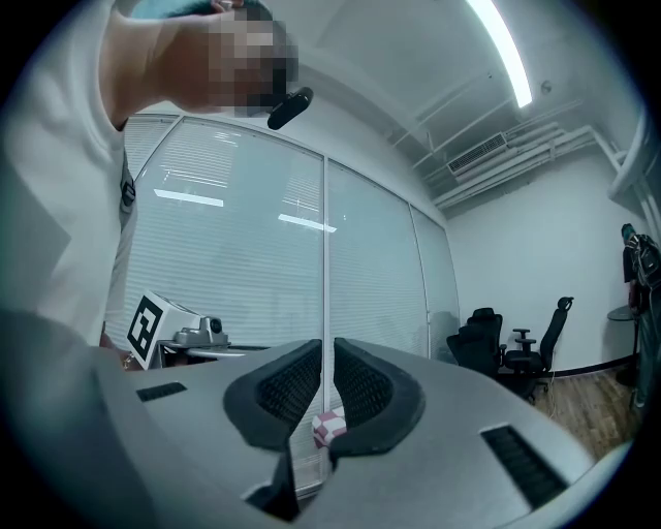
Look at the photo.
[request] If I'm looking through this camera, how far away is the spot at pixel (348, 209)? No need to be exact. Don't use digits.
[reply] One hundred nine centimetres.
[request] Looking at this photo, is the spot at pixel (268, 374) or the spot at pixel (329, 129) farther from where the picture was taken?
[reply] The spot at pixel (329, 129).
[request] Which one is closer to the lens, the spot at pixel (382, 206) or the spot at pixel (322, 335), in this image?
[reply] The spot at pixel (322, 335).
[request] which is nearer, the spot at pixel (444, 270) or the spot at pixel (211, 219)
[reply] The spot at pixel (211, 219).
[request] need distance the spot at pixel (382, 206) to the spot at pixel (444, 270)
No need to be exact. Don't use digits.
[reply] One hundred thirty centimetres.
